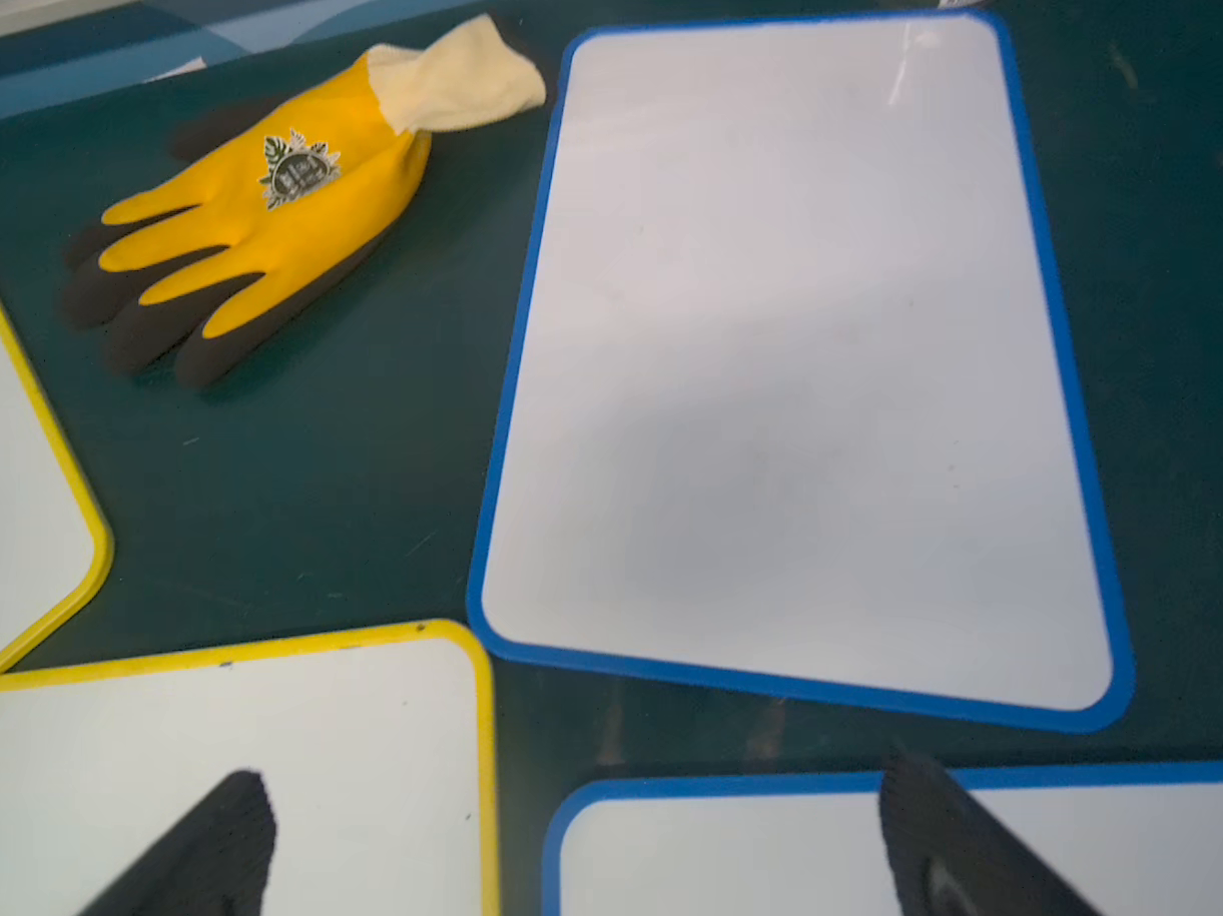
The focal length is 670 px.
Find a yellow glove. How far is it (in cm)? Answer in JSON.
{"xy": [230, 245], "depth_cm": 31.9}
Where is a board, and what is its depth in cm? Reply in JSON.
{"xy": [76, 758], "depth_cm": 25.2}
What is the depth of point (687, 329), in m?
0.294
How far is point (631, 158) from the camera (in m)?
0.340
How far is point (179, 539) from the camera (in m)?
0.287
